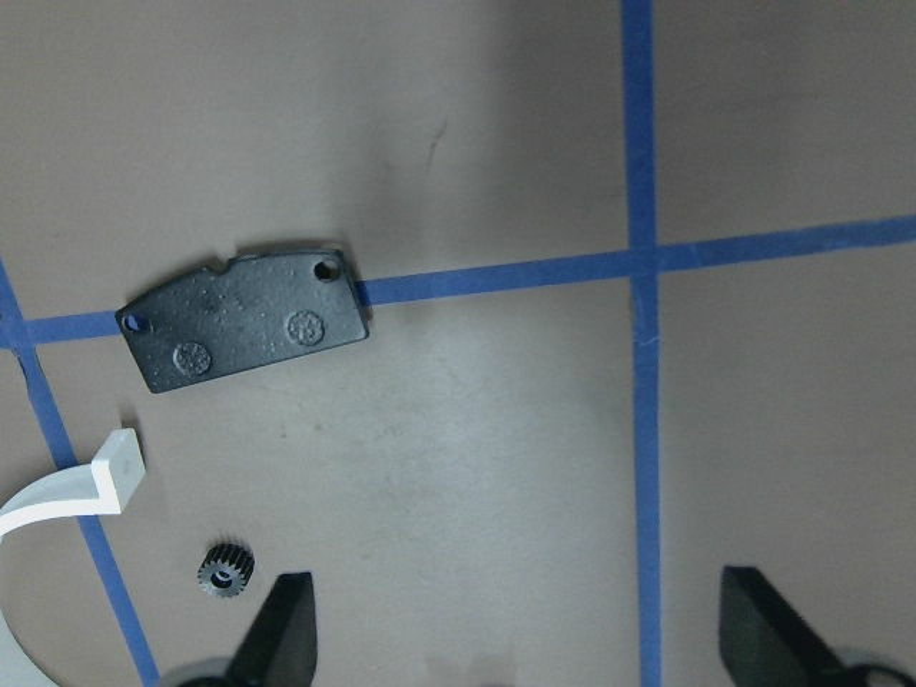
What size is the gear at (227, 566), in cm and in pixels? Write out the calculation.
Real size ~ 2.4 cm
Endpoints: (211, 595), (240, 545)
Apparent size = sqrt((240 - 211)**2 + (595 - 545)**2) = 58 px
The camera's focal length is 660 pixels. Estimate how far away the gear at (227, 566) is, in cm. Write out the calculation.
Distance = focal length * real size / apparent size = 660 * 2.4 / 58 = 27.3 cm
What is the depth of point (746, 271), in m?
0.24
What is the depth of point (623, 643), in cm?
31.0
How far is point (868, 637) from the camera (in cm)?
30.7
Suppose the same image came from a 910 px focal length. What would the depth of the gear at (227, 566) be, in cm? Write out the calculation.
Distance = focal length * real size / apparent size = 910 * 2.4 / 58 = 37.7 cm
